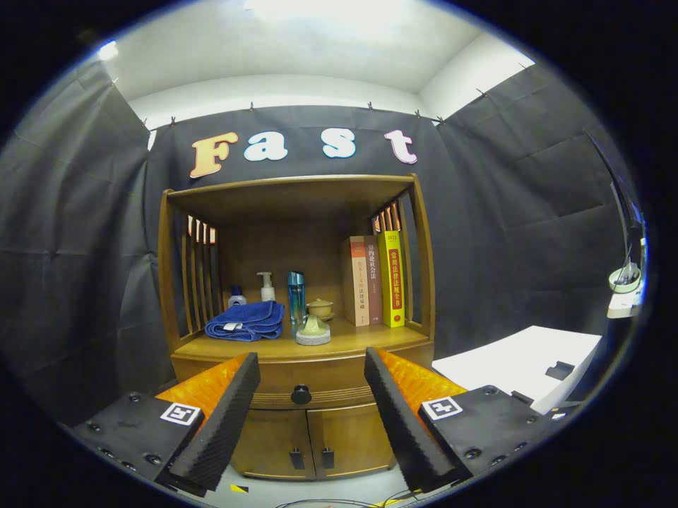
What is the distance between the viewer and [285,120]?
1.266 metres

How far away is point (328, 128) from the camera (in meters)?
1.298

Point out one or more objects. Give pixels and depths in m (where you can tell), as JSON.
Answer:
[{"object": "tall blue bottle", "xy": [296, 296], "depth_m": 0.725}, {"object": "countertop", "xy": [342, 343], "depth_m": 0.471}, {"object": "white table", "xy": [518, 364]}, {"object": "round black knob", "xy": [301, 394], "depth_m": 0.351}, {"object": "pale ornament", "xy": [313, 331], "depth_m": 0.479}, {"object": "folded blue towel", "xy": [244, 321], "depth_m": 0.517}]

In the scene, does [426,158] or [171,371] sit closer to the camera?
[171,371]

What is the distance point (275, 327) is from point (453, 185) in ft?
4.489

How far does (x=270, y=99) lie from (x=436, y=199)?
56.40 inches

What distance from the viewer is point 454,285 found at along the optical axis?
3.793 ft

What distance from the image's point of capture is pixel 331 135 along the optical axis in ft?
4.231

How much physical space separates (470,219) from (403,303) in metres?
1.004

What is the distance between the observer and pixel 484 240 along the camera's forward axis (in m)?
1.224

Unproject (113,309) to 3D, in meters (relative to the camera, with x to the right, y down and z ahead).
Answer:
(-0.998, 0.279, 0.629)

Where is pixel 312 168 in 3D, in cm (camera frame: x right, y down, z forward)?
(-13.5, -55.8, 122.0)

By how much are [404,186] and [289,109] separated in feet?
4.333

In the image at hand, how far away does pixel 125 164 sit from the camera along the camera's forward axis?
0.783m

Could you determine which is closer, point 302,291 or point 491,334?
point 302,291

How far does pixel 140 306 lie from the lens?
2.597 feet

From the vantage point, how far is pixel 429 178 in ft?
4.203
